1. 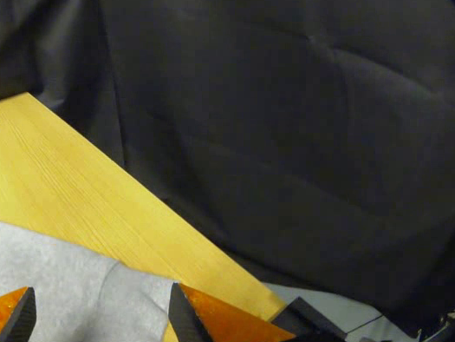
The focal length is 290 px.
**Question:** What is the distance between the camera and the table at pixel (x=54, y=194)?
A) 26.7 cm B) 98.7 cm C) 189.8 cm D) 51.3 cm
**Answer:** A

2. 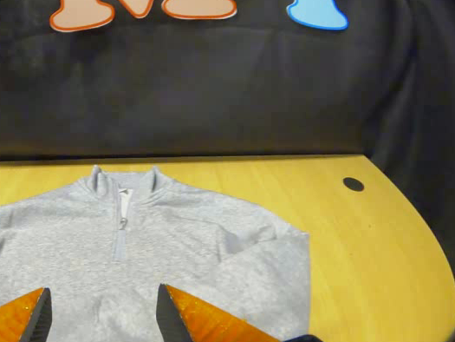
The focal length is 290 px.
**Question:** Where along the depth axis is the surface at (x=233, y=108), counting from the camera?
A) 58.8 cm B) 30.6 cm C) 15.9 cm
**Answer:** A

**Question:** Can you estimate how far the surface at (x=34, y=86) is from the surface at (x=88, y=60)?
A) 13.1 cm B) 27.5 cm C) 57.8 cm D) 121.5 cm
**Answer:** A

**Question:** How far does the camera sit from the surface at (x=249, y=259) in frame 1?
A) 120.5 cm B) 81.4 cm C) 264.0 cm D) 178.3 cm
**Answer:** B

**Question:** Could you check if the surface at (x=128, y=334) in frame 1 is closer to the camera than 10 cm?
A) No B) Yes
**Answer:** A

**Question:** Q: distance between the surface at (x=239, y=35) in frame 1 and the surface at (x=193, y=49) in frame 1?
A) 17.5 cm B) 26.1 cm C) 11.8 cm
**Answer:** C

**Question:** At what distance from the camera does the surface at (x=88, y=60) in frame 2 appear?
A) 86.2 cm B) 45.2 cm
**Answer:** B

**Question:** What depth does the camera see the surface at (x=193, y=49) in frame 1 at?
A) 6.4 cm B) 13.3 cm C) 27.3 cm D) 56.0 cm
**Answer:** D

